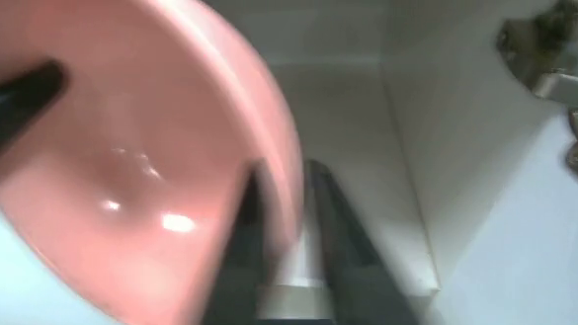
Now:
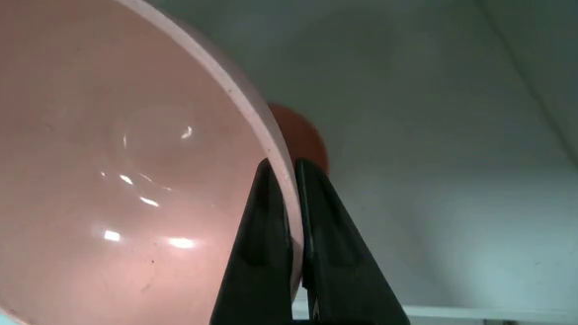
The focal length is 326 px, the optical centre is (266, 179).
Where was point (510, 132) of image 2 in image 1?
[395, 206]
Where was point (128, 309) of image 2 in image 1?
[194, 272]
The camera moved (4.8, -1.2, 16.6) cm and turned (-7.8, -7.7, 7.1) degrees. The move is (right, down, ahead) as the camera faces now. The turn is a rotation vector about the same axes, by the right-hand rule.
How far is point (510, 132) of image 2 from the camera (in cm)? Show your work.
Match in image 1: (395, 206)
Lens distortion: small
Corrected for the turn = (395, 206) rotated by (7.8, 7.7, -7.1) degrees = (449, 142)
Shift in x = 449 − 510 = -61 px
Pixels from centre = 449 − 266 = 183 px
Depth = (focal length × move right − pixels from centre × move ahead) ÷ shift = (326 × 4.8 − 183 × 16.6) ÷ (-61) = (1564.8 − 3037.8) ÷ (-61) = -1473 ÷ (-61) = 24.1 cm
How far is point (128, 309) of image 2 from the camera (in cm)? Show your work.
Match in image 1: (194, 272)
Lens distortion: small
Corrected for the turn = (194, 272) rotated by (7.8, 7.7, -7.1) degrees = (249, 229)
Shift in x = 249 − 128 = 121 px
Pixels from centre = 249 − 266 = -17 px
Depth = (focal length × move right − pixels from centre × move ahead) ÷ shift = (326 × 4.8 − (-17) × 16.6) ÷ 121 = (1564.8 − (-282.2)) ÷ 121 = 1847 ÷ 121 = 15.3 cm
